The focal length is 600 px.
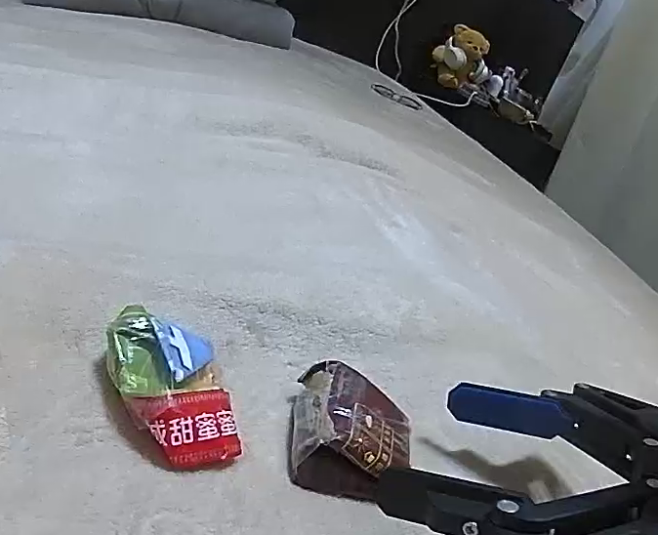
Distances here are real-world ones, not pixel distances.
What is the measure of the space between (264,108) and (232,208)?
265mm

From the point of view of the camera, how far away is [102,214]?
0.340m

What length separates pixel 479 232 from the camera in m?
0.650

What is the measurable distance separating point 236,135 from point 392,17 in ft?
5.237

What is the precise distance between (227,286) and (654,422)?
8.51 inches

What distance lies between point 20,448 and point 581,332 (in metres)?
0.523

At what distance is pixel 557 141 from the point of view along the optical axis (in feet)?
7.193

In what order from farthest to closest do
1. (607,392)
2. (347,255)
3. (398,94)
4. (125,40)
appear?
(398,94), (125,40), (347,255), (607,392)

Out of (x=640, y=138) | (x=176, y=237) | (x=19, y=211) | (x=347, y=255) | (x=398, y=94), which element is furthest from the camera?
(x=640, y=138)

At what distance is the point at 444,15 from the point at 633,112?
0.717 m

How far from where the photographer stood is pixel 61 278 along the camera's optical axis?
0.857 ft

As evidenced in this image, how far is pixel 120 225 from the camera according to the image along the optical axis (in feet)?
1.106

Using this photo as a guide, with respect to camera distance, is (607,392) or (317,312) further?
(317,312)

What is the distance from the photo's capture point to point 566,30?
2241 mm

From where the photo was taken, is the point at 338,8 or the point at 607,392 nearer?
the point at 607,392

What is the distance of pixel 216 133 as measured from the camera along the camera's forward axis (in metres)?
0.555

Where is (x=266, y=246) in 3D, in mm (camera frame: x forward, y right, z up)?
(385, -40, 14)

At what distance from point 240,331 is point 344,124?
0.464 m

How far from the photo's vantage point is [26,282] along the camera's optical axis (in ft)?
0.817

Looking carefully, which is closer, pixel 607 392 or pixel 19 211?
pixel 607 392

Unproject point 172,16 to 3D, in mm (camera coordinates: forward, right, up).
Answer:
(1248, -322, 581)

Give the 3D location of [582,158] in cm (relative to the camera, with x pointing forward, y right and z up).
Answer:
(200.8, 89.9, 42.4)

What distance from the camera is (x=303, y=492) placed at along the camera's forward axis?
233mm
